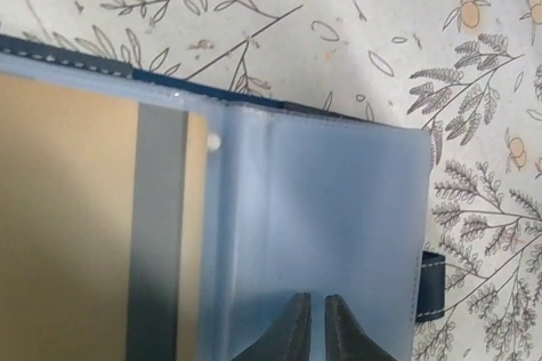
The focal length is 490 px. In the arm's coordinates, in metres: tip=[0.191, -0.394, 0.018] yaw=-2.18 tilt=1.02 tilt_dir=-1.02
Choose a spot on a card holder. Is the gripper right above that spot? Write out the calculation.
Card holder: at (342, 179)
Going straight down, the gripper lands at: (298, 299)
Error right in the image ≈ 0.006 m
Error up in the image ≈ 0.037 m
Image right, in the arm's axes = (cos(yaw), sin(yaw)) = (cos(-2.18), sin(-2.18)) = (-0.572, -0.820)
Image up, in the arm's axes = (-sin(yaw), cos(yaw)) = (0.820, -0.572)
Move = error right * image right + error up * image up = 0.006 * (-0.572, -0.820) + 0.037 * (0.820, -0.572) = (0.027, -0.026) m
Goal = tip + move = (0.191, -0.394) + (0.027, -0.026) = (0.218, -0.420) m
Length of the move = sqrt(0.027^2 + (-0.026)^2) = 0.037 m
Lined up (within 0.02 m)? 0.037 >= 0.02, so no
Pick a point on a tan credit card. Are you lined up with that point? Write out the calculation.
Tan credit card: at (46, 224)
Going straight down, the gripper lands at: (298, 299)
Error right in the image ≈ -0.072 m
Error up in the image ≈ 0.021 m
Image right, in the arm's axes = (cos(yaw), sin(yaw)) = (cos(-2.18), sin(-2.18)) = (-0.572, -0.820)
Image up, in the arm's axes = (-sin(yaw), cos(yaw)) = (0.820, -0.572)
Move = error right * image right + error up * image up = -0.072 * (-0.572, -0.820) + 0.021 * (0.820, -0.572) = (0.058, 0.047) m
Goal = tip + move = (0.191, -0.394) + (0.058, 0.047) = (0.249, -0.347) m
Length of the move = sqrt(0.058^2 + 0.047^2) = 0.075 m
Lined up (within 0.02 m)? 0.075 >= 0.02, so no
